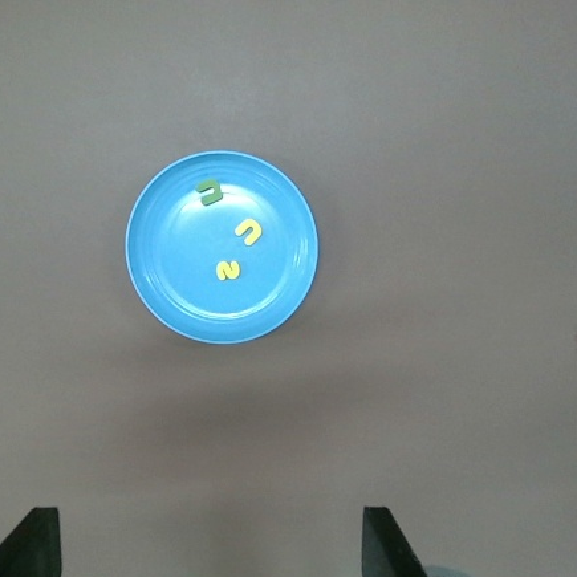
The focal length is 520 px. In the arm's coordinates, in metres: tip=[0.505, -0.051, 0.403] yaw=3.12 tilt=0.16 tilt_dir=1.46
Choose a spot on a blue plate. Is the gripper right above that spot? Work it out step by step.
Blue plate: at (219, 279)
Where the gripper would land: (241, 289)
Error right in the image ≈ -0.023 m
Error up in the image ≈ 0.012 m
Image right, in the arm's axes = (cos(yaw), sin(yaw)) = (cos(3.12), sin(3.12)) = (-1.000, 0.022)
Image up, in the arm's axes = (-sin(yaw), cos(yaw)) = (-0.022, -1.000)
Move = error right * image right + error up * image up = -0.023 * (-1.000, 0.022) + 0.012 * (-0.022, -1.000) = (0.023, -0.013) m
Goal = tip + move = (0.505, -0.051) + (0.023, -0.013) = (0.528, -0.064) m
Length of the move = sqrt(0.023^2 + (-0.013)^2) = 0.026 m
Lined up (within 0.02 m)? 0.026 >= 0.02, so no
